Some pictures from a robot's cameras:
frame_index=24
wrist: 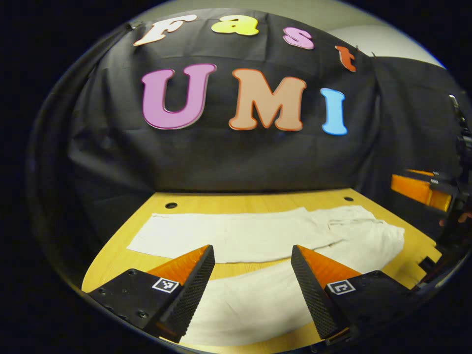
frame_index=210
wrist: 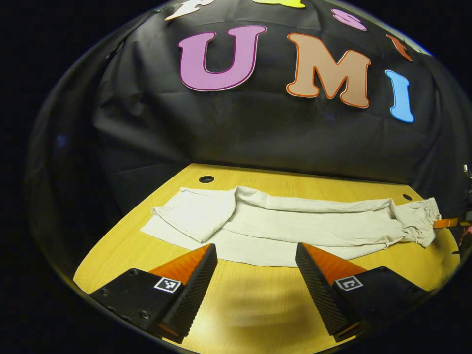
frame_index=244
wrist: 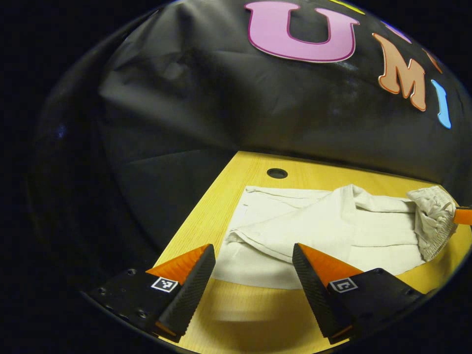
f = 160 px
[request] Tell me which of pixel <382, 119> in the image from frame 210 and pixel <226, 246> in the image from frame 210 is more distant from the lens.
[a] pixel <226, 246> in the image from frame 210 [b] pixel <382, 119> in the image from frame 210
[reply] [b] pixel <382, 119> in the image from frame 210
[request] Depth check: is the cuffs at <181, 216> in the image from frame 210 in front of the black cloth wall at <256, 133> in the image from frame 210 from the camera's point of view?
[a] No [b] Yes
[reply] [b] Yes
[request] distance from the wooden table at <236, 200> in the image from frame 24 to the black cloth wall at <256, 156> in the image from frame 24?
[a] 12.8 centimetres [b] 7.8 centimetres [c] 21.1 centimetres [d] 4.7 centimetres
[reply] [c] 21.1 centimetres
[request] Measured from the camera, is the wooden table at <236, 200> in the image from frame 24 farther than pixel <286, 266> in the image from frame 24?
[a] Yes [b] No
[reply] [a] Yes
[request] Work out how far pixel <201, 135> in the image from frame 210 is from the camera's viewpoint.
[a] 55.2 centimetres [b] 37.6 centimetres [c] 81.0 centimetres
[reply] [a] 55.2 centimetres
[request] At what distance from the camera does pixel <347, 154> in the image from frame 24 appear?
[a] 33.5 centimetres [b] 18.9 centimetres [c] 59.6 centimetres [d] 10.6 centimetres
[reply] [c] 59.6 centimetres
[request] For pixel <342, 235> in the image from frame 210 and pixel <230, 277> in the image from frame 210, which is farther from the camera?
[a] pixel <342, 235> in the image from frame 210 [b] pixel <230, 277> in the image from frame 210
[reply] [a] pixel <342, 235> in the image from frame 210
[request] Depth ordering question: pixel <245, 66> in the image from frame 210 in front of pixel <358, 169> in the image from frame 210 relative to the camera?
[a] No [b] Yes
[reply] [b] Yes
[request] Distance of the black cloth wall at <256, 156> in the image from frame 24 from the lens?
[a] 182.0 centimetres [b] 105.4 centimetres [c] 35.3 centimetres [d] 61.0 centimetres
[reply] [d] 61.0 centimetres
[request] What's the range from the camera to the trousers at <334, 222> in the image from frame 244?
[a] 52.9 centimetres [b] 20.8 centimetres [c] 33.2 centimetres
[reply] [b] 20.8 centimetres
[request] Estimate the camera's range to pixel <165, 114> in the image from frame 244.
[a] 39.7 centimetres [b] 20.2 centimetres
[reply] [a] 39.7 centimetres
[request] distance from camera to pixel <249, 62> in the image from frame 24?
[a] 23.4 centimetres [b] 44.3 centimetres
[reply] [b] 44.3 centimetres
